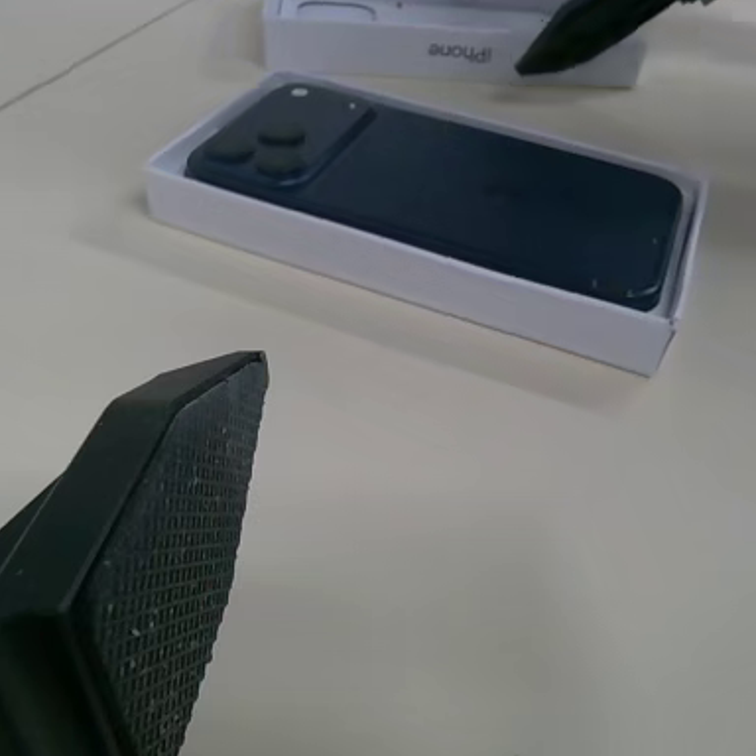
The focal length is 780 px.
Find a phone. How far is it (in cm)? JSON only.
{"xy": [520, 207], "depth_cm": 24.2}
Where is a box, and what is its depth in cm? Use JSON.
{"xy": [609, 333], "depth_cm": 21.7}
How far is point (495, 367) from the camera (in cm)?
22.3
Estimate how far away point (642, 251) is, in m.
0.23
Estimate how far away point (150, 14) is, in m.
0.39
